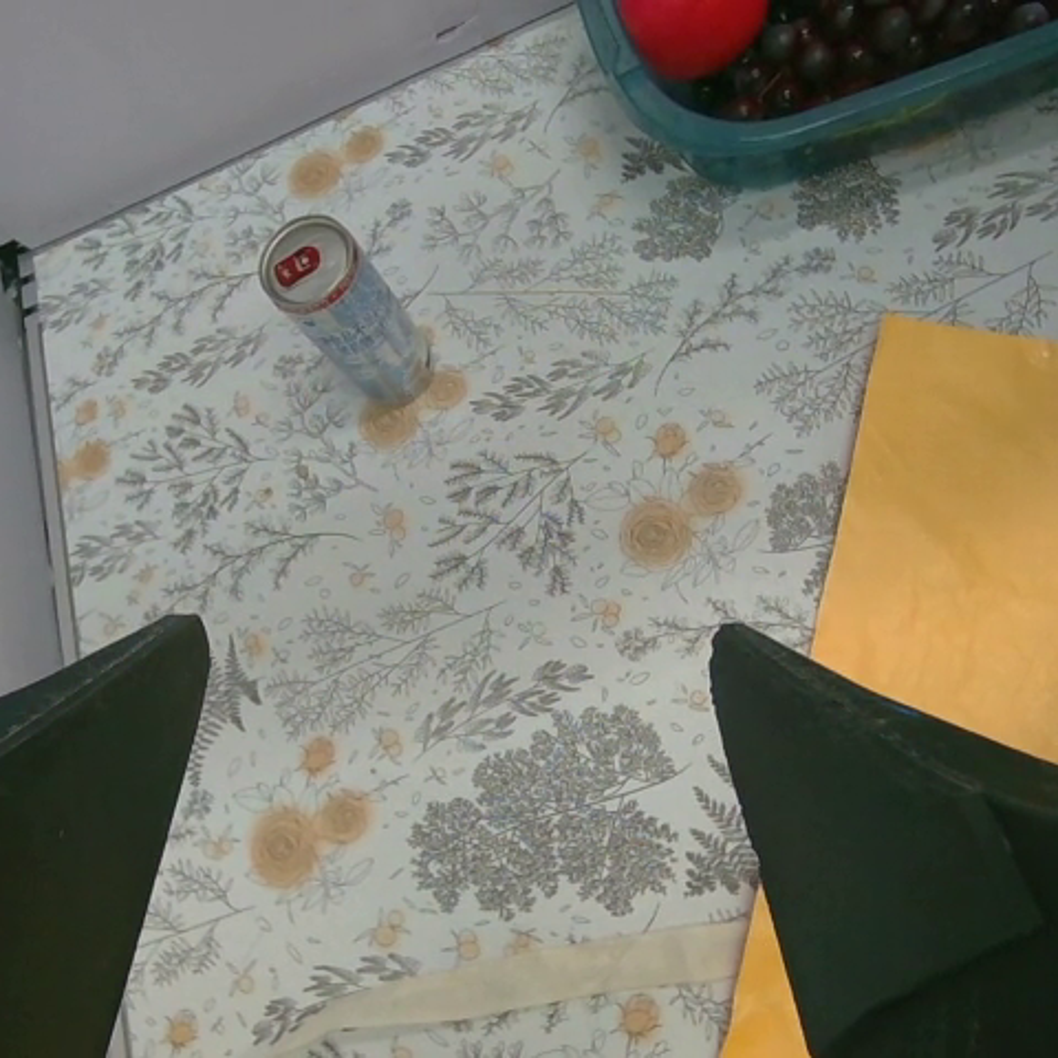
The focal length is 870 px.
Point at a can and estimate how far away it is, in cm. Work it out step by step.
Location: (320, 281)
Opposite edges: (316, 345), (382, 280)
Apparent size = sqrt((382 - 316)**2 + (345 - 280)**2) = 93 px
Physical size ~ 4.9 cm
Depth = focal length * physical size / apparent size = 870 * 4.9 / 93 = 45.8 cm
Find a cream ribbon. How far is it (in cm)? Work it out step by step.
Location: (693, 953)
Opposite edges: (304, 1024), (742, 944)
Apparent size = sqrt((742 - 304)**2 + (1024 - 944)**2) = 445 px
Physical size ~ 24.0 cm
Depth = focal length * physical size / apparent size = 870 * 24.0 / 445 = 46.9 cm
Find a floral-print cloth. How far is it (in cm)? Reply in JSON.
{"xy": [463, 594], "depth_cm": 50.8}
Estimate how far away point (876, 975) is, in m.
0.090
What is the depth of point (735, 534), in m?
0.474
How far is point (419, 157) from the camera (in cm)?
59.2
